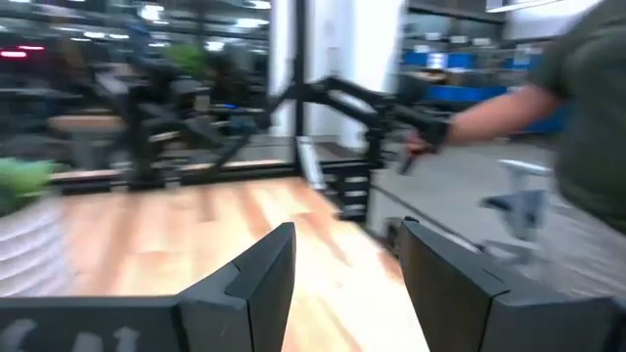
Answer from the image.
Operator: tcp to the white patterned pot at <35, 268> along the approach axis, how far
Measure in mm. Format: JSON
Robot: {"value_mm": 160}
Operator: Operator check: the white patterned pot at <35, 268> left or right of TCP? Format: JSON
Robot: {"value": "left"}
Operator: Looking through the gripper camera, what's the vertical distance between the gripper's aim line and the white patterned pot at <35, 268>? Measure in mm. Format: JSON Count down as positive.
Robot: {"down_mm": 131}
